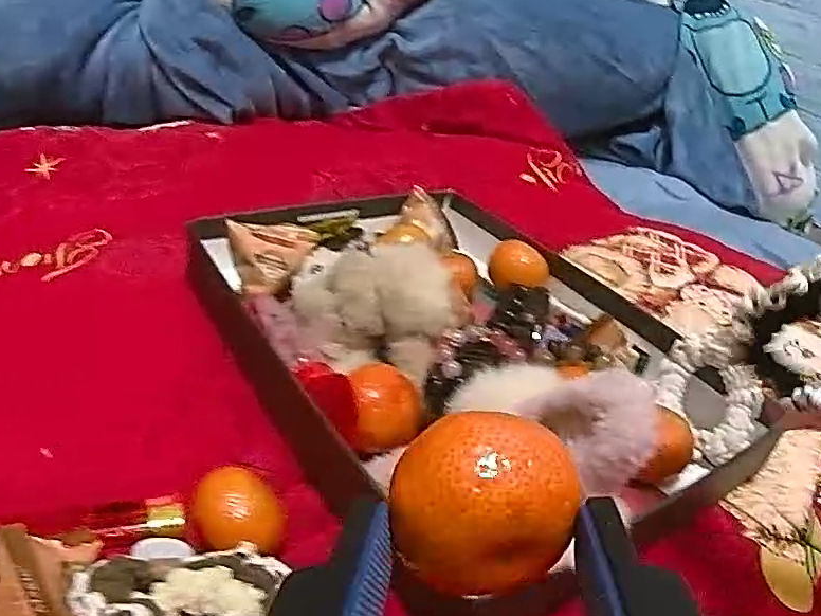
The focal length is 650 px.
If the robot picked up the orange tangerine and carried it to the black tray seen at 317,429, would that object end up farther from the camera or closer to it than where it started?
farther
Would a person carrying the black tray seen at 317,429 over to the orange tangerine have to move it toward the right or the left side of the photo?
right
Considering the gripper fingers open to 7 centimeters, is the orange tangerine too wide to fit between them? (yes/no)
no
